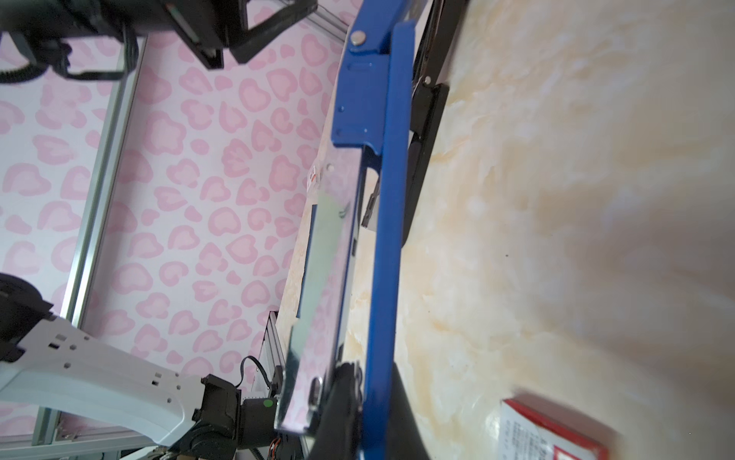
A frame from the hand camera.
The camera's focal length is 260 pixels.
pixel (135, 190) camera range (centimeters) = 56.2
far object pixel (350, 188) vs pixel (431, 325) = pixel (431, 325)
depth reading for pixel (445, 65) (centimeters) = 24.7
